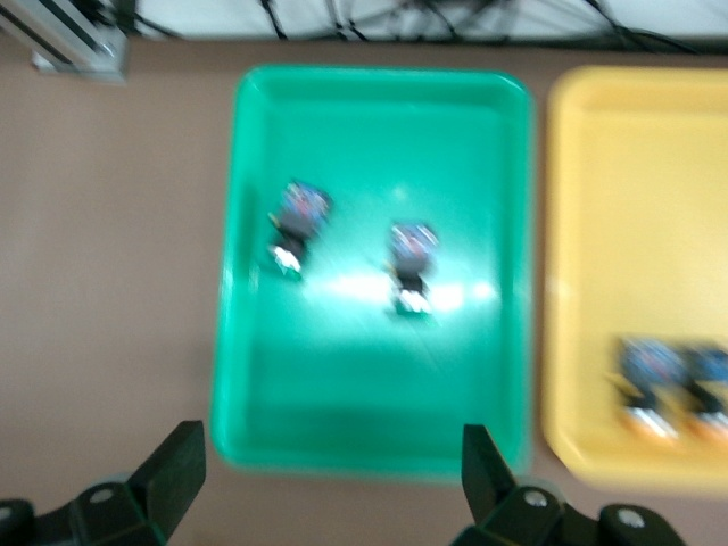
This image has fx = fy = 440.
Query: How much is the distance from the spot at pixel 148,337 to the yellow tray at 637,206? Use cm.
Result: ~44.2 cm
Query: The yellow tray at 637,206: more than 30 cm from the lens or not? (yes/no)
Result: Yes
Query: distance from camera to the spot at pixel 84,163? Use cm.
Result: ~40.1 cm
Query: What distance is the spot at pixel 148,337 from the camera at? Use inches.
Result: ~15.1 in
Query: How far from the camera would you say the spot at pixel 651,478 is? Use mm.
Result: ~337 mm
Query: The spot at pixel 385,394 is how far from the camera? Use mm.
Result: ~372 mm
